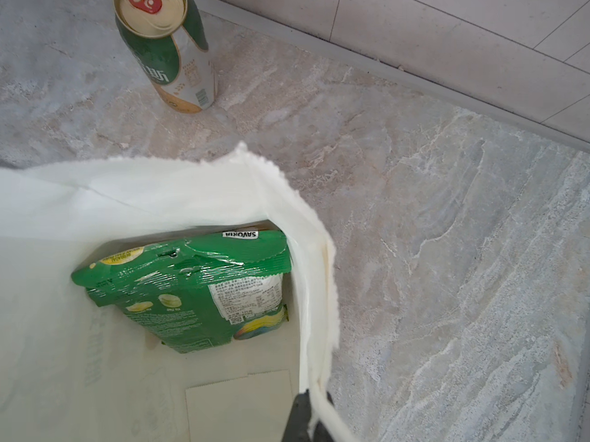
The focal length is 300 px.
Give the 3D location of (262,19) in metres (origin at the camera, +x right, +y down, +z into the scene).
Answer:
(-0.038, -0.231, 0.390)

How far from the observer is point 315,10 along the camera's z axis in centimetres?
37.0

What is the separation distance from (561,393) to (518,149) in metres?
0.29

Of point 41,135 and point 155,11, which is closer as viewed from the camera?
point 155,11

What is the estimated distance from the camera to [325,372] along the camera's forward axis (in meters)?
0.10

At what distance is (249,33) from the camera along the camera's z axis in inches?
14.84

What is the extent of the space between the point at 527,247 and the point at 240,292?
14.51 inches

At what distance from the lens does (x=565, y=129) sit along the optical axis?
407 mm

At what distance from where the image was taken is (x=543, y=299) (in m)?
0.36

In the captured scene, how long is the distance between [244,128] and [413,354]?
12.53 inches

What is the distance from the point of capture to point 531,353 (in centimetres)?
35.0

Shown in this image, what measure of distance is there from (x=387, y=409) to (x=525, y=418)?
17.6cm

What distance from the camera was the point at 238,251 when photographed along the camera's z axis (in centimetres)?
18.5

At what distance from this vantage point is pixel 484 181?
37.4 cm

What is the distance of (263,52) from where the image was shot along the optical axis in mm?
375

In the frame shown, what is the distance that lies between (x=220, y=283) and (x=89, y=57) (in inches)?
12.35

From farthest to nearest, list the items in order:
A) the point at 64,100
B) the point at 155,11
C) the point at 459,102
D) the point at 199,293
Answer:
the point at 459,102, the point at 64,100, the point at 155,11, the point at 199,293

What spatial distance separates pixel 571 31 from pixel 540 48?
29 mm

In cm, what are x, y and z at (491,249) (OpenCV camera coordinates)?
(24.7, 3.5, 36.4)

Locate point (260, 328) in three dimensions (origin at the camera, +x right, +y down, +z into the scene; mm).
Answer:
(-33, 98, 289)

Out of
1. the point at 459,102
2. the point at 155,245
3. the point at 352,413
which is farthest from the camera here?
the point at 459,102

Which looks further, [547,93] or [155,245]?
[547,93]

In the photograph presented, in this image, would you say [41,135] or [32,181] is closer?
[32,181]
